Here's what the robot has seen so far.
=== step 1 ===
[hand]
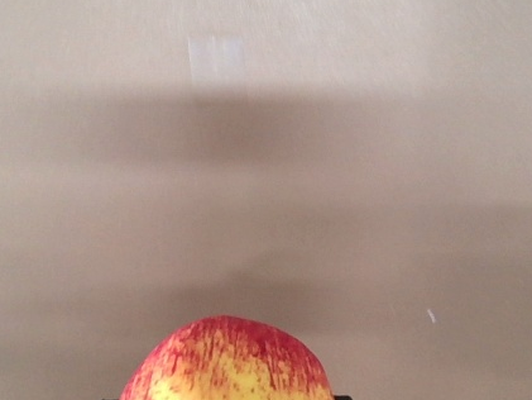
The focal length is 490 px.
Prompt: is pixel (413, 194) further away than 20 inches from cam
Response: Nope

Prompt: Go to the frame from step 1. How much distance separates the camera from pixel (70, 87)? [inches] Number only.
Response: 8.4

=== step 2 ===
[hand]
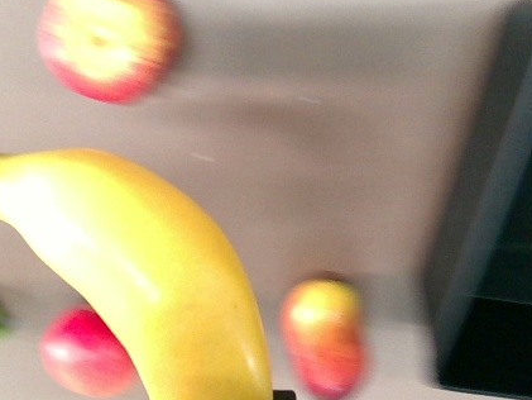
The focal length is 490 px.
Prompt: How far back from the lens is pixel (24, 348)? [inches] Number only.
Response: 18.3

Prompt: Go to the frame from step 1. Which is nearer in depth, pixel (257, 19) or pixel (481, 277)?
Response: pixel (257, 19)

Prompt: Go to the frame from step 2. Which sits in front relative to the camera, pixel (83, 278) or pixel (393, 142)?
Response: pixel (83, 278)

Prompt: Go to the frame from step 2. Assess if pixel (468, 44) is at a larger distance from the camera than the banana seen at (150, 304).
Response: Yep

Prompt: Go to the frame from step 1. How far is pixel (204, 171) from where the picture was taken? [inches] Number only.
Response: 8.9

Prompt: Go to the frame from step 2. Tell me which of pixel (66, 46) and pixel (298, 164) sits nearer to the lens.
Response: pixel (66, 46)

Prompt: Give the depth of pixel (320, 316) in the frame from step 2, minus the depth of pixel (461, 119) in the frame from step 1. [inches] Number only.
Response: 5.7

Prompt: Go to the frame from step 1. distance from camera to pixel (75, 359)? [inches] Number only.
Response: 9.8

